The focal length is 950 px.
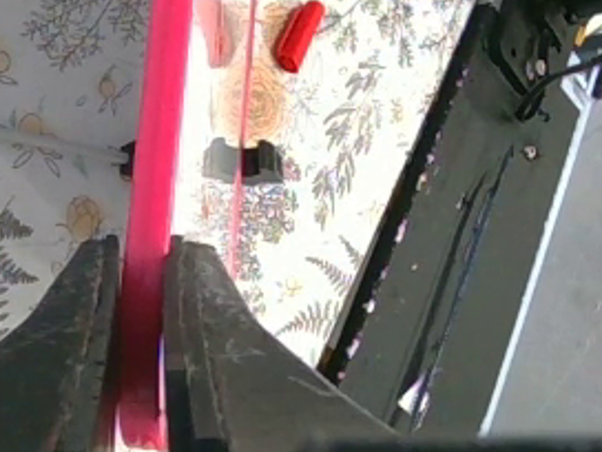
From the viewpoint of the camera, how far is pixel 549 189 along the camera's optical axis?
659 millimetres

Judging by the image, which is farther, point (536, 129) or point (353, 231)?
point (536, 129)

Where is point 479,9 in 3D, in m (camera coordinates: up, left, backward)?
(0.137, -0.110, -0.612)

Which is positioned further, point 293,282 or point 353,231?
point 353,231

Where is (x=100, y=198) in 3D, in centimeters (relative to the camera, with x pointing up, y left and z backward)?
(1.2, 8.5, -39.4)

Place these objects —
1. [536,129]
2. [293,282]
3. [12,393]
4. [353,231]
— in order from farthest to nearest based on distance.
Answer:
[536,129]
[353,231]
[293,282]
[12,393]

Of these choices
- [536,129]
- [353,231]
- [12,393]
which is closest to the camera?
[12,393]

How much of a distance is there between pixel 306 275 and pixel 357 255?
4.1 cm

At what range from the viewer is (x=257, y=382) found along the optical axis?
3.52 inches

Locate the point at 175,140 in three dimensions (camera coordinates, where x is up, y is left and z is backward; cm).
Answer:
(1.2, 1.8, -13.6)

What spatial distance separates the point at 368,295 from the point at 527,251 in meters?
0.157

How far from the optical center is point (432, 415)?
55.9 cm

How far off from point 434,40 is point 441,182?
8.5 cm

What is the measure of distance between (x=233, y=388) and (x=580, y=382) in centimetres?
62.4

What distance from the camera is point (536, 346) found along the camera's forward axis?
638mm

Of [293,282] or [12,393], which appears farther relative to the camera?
[293,282]

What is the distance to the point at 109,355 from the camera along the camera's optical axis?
9.4 cm

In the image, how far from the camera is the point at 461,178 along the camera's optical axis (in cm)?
58.4

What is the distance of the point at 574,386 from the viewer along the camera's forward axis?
668 millimetres

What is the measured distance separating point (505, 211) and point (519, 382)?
0.346 ft

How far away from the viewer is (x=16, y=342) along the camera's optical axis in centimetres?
9.6

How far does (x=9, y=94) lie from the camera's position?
36.4 centimetres

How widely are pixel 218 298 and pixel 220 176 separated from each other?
1.097 ft
